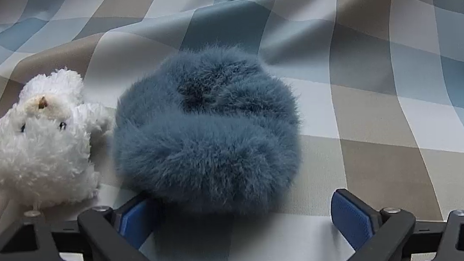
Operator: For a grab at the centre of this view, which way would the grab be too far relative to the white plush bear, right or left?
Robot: Right
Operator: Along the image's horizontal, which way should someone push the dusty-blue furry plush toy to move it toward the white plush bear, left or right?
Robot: Left
